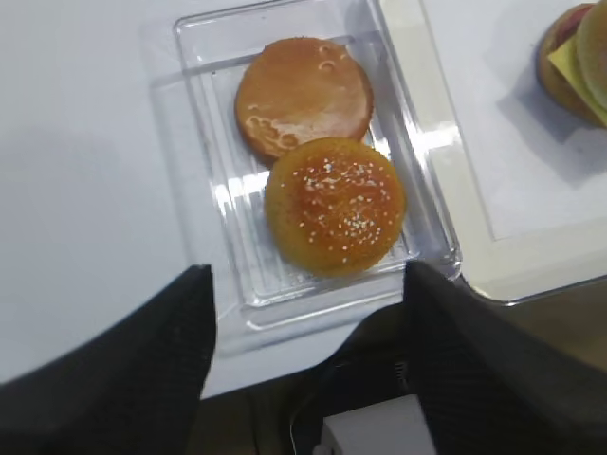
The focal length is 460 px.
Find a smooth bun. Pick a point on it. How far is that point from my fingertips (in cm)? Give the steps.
Where the fingertips would meet: at (308, 312), depth ≈ 12.1 cm
Smooth bun: at (303, 98), depth ≈ 32.0 cm
Ahead = object depth − fingertip depth = 32.0 − 12.1 = 19.9 cm
Right of the fingertips ≈ -0.1 cm
Down from the fingertips ≈ -10.2 cm
Distance = √(ahead² + right² + down²) = √(19.9² + (-0.1)² + (-10.2)²) = 22.4 cm
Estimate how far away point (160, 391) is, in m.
0.081
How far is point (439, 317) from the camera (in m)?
0.094
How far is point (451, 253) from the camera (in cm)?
31.1
